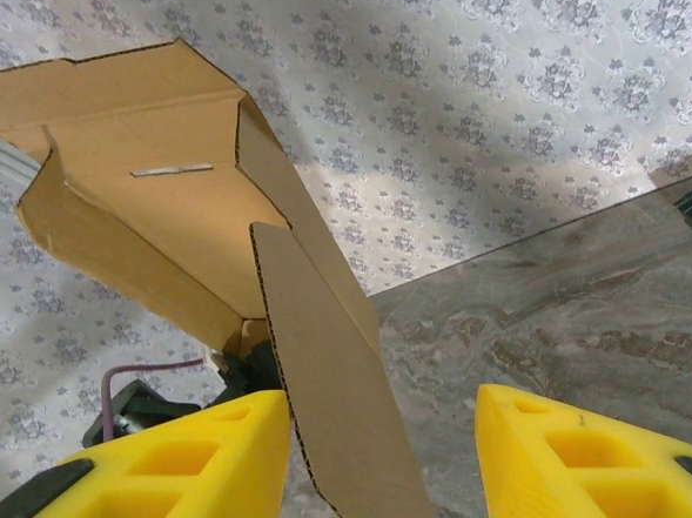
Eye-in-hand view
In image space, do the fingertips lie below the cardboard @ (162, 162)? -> Yes
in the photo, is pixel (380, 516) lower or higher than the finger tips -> Lower
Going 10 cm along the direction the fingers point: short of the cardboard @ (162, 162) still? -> Yes
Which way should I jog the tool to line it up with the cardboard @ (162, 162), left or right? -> Left
